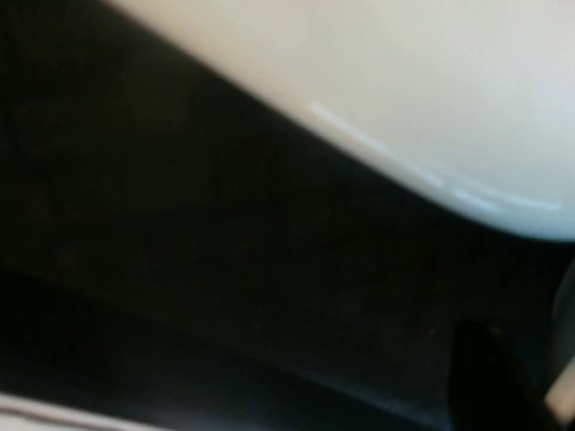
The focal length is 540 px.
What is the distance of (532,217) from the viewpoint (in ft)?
0.222

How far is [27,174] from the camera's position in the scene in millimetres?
64

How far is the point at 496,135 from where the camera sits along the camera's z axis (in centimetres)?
6.0

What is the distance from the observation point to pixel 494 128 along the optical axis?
0.195 ft

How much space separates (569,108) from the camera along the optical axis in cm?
6.0

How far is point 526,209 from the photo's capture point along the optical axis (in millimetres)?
67

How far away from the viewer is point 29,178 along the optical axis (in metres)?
0.064
